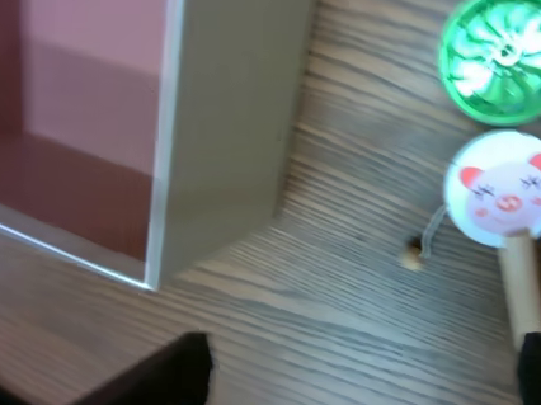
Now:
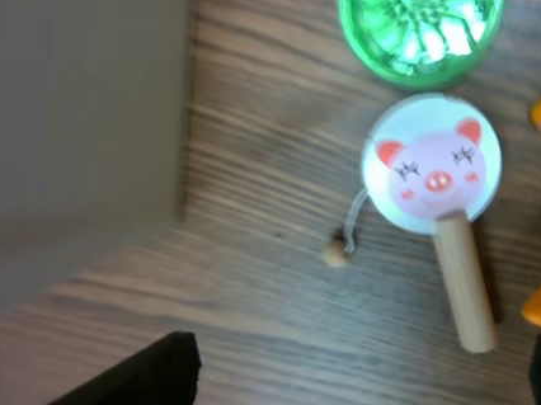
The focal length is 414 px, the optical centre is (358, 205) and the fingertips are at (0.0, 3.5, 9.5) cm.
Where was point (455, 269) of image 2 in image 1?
[517, 280]
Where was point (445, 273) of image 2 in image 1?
[507, 282]
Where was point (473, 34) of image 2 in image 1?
out of view
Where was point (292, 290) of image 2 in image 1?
[368, 287]
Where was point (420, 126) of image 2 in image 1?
[498, 156]
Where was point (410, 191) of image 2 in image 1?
[485, 209]
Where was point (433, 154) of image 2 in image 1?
[506, 180]
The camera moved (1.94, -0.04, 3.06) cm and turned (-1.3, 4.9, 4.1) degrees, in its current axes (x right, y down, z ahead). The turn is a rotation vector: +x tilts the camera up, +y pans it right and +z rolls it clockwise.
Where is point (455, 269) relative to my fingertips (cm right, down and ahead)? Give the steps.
Same point in image 1: (517, 280)
Lens distortion: small
With the camera's turn undone = (517, 280) rotated by (1.3, -4.9, -4.1) degrees = (482, 258)
Shift in x = 482 − 455 = 27 px
Pixels from centre = 482 − 358 = 124 px
Depth = (focal length × move right − pixels from centre × move ahead) ÷ shift = (414 × 1.94 − 124 × 3.06) ÷ 27 = (803.16 − 379.44) ÷ 27 = 423.72 ÷ 27 = 15.7 cm
Right of the camera = (x − centre x) × depth ÷ focal length = (455 − 358) × 15.7 ÷ 414 = 3.7 cm
Down from the camera = (y − centre y) × depth ÷ focal length = (269 − 205) × 15.7 ÷ 414 = 2.4 cm
Offset = (right, down, depth) − fingertips = (3.7, 2.4, 15.7) − (0.0, 3.5, 9.5) = (3.7, -1.1, 6.2) cm
Is that point where the fingertips would close? no
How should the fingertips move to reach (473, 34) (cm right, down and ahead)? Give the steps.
Same point in image 1: out of view, so can't triangulate
Estimated depth ≈ 12.6 cm
Right of the camera = (x − centre x) × depth ÷ focal length = (473 − 358) × 12.6 ÷ 414 = 3.5 cm
Down from the camera = (y − centre y) × depth ÷ focal length = (34 − 205) × 12.6 ÷ 414 = -5.2 cm
Offset = (right, down, depth) − fingertips = (3.5, -5.2, 12.6) − (0.0, 3.5, 9.5) = (3.5, -8.7, 3.1) cm
Is that point where the fingertips would close? no
